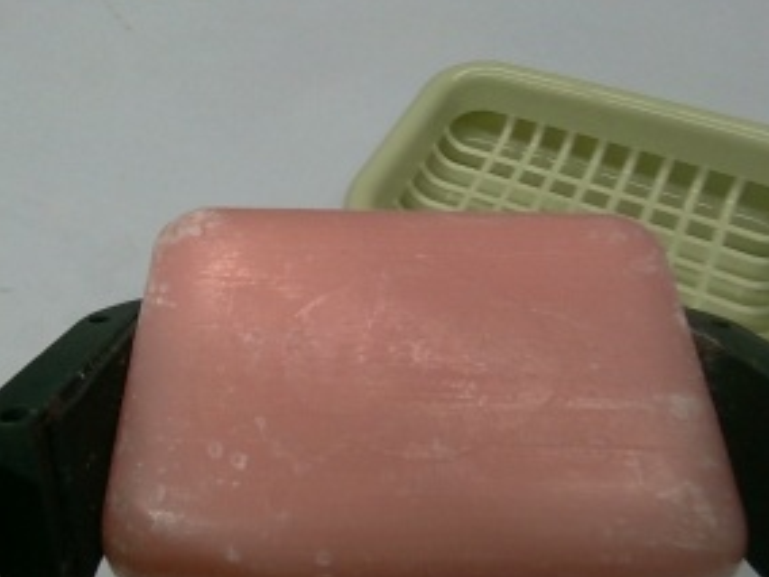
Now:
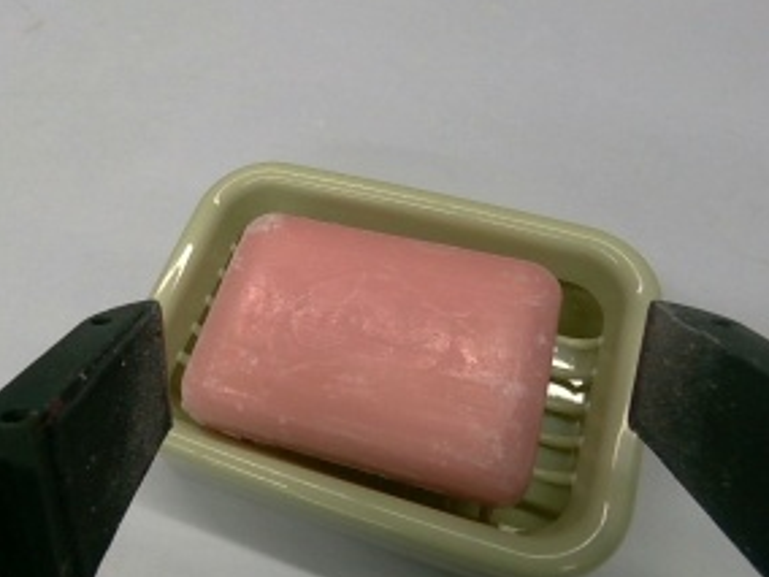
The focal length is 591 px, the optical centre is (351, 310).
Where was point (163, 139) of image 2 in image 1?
[367, 64]
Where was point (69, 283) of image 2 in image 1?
[275, 160]
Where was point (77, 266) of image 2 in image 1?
[283, 149]
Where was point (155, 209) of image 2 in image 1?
[357, 114]
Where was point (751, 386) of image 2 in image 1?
on the gripper
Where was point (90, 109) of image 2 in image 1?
[303, 36]
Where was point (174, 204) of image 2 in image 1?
[375, 112]
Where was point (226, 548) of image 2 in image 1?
hidden
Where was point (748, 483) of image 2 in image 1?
on the gripper
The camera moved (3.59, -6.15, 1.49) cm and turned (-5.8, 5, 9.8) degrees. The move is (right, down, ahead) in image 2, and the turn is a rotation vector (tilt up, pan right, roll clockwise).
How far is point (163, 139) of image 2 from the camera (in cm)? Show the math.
In image 1: (367, 64)
Lens distortion: small
With the camera's turn undone = (367, 64) rotated by (5.8, -5, -9.8) degrees = (265, -5)
Parallax in y = -5 - 139 = -144 px
Pixels from centre = -5 - 310 = -315 px
Depth = (focal length * move down - pixels from centre * move ahead) / parallax = (591 * (-6.15) - (-315) * 1.49) / (-144) = (-3634.65 - (-469.35)) / (-144) = -3165.3 / (-144) = 22.0 cm
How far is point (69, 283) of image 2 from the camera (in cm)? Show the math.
In image 1: (275, 160)
Lens distortion: small
With the camera's turn undone = (275, 160) rotated by (5.8, -5, -9.8) degrees = (188, 112)
Parallax in y = 112 - 283 = -171 px
Pixels from centre = 112 - 310 = -198 px
Depth = (focal length * move down - pixels from centre * move ahead) / parallax = (591 * (-6.15) - (-198) * 1.49) / (-171) = (-3634.65 - (-295.02)) / (-171) = -3339.63 / (-171) = 19.5 cm
